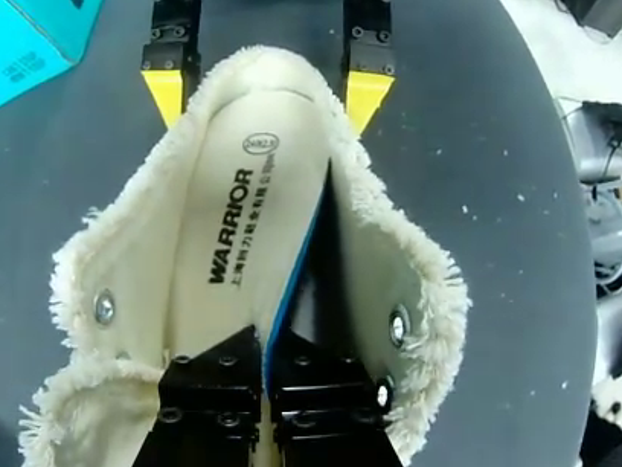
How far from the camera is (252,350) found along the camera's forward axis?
0.294 feet

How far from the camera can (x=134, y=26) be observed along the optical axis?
193mm

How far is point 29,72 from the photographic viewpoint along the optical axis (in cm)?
16.6

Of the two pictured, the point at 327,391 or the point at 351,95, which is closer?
the point at 327,391

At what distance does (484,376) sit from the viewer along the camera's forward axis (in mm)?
146

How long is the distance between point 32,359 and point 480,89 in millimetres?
358

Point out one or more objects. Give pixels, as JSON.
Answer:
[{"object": "shoe", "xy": [415, 290]}, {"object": "insole", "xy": [241, 205]}]

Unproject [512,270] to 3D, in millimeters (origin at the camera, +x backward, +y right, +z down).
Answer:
(-155, 115, 22)

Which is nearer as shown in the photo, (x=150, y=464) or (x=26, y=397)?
(x=150, y=464)

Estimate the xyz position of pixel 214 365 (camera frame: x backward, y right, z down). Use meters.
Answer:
(-0.081, -0.025, 0.037)

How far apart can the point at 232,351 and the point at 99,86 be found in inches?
8.60

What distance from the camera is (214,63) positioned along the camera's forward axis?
0.593ft

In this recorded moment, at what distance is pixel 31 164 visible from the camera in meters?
0.176

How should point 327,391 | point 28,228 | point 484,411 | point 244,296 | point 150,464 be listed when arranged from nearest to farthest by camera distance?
point 150,464 < point 327,391 < point 244,296 < point 484,411 < point 28,228

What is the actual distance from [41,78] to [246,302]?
0.270 meters

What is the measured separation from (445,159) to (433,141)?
1.2cm

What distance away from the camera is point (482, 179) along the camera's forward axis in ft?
0.538

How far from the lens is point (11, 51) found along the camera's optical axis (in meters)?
0.135
